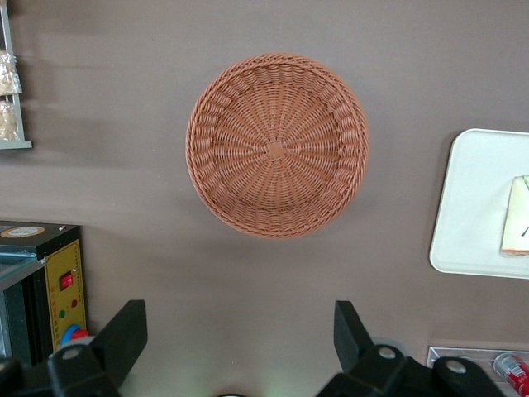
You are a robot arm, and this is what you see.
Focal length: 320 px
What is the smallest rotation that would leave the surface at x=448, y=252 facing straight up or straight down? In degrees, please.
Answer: 1 degree.
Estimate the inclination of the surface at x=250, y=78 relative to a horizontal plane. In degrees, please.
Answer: 62 degrees.
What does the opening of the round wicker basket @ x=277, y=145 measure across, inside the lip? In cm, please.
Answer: 27 cm.
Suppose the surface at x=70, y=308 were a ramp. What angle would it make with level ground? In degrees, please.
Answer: 89 degrees.
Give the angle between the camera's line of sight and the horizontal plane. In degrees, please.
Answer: 78 degrees.
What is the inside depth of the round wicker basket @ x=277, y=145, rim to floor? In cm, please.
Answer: 5 cm.
